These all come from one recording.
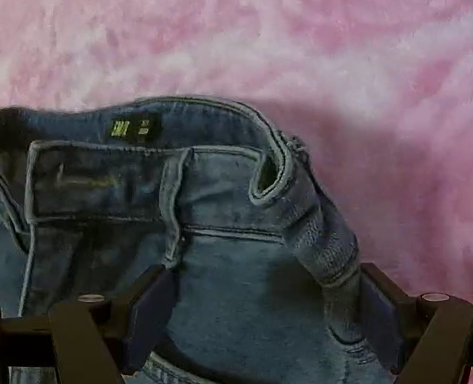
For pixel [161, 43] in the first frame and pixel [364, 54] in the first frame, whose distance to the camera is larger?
pixel [161, 43] in the first frame
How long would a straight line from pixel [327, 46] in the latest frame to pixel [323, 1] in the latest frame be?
1.0 inches
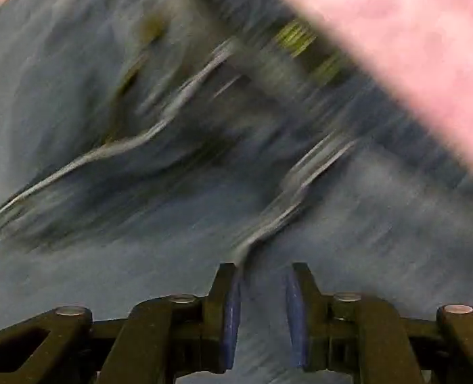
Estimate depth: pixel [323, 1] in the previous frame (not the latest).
9.0 inches
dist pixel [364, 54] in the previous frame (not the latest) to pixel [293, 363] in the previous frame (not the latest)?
5.2 inches
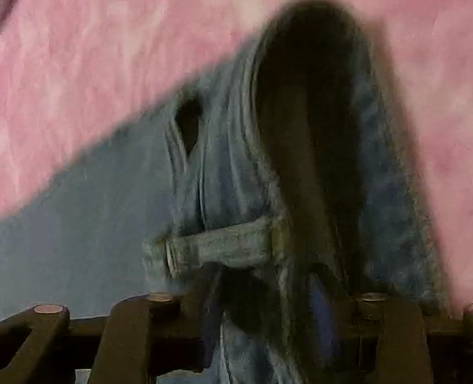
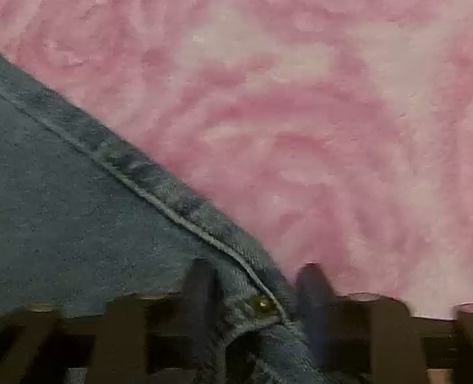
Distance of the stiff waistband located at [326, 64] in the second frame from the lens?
9.4 inches
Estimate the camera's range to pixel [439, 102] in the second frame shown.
9.0 inches
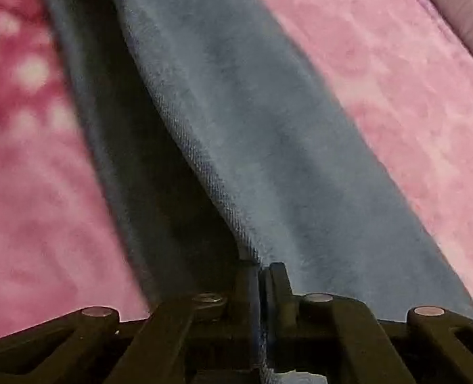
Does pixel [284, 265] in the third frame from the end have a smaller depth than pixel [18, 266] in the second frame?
yep
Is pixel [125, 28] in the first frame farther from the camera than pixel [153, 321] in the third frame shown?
yep
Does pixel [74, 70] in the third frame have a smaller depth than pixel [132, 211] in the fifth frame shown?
nope
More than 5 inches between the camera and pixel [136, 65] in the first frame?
yep
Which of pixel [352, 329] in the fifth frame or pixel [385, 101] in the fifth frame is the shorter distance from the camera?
pixel [352, 329] in the fifth frame
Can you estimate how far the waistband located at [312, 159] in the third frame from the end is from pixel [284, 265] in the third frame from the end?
1.4 inches
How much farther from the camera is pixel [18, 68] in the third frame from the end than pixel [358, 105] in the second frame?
11.5 inches
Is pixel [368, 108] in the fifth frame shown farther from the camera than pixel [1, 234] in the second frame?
yep
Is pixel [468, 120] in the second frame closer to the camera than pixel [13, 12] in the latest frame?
nope
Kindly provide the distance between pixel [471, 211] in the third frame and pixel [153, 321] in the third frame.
3.6 inches
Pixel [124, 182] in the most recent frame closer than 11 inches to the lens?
yep
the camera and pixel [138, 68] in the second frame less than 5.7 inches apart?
nope
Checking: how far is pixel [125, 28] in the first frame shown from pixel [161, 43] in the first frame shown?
1.9 inches
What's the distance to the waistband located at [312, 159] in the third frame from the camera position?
6.0 inches
